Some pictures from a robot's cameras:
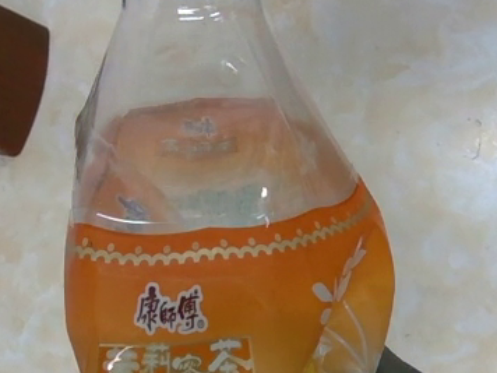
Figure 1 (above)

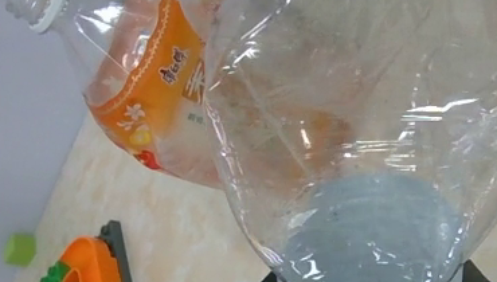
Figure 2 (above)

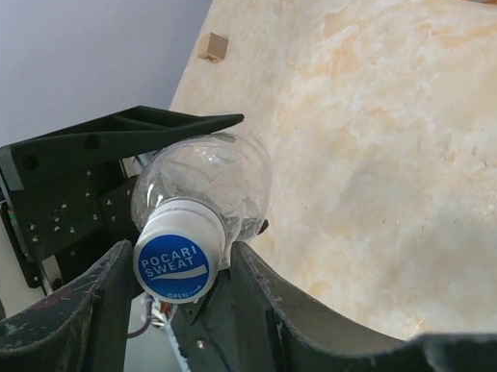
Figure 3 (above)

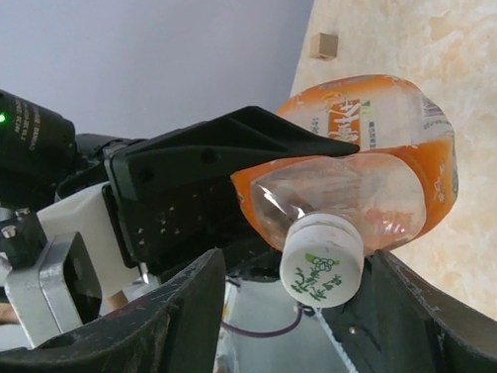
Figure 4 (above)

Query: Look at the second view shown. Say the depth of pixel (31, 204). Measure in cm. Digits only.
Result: 74.1
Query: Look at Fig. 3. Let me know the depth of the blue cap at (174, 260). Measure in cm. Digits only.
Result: 13.7
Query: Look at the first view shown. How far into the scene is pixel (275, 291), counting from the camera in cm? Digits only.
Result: 8.5
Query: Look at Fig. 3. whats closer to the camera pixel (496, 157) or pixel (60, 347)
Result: pixel (60, 347)
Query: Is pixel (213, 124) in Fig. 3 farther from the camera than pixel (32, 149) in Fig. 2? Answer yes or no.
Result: No.
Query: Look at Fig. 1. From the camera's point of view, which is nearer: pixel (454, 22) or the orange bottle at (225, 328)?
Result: orange bottle at (225, 328)
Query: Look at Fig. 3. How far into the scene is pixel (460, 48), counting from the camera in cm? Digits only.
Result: 31.0
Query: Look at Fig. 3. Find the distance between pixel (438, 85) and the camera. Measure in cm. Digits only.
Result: 31.6
